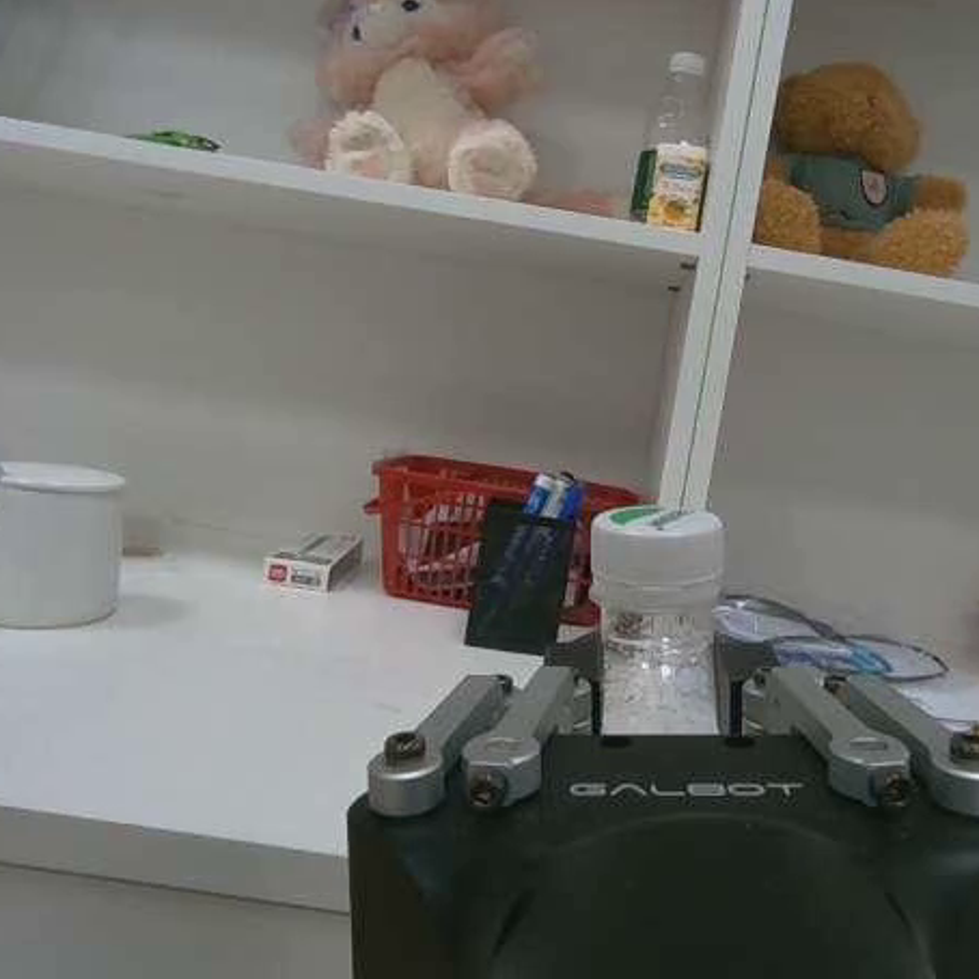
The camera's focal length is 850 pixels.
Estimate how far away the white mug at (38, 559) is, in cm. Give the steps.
Physical size ≈ 10.8 cm
Endpoints: (37, 629), (41, 465)
Apparent size = √((41 − 37)² + (629 − 465)²) = 164 px
Distance from the camera = focal length × physical size / apparent size = 850 × 10.8 / 164 = 56.0 cm
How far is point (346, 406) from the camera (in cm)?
90.8
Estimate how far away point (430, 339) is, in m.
0.903
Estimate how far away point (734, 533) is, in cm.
91.9
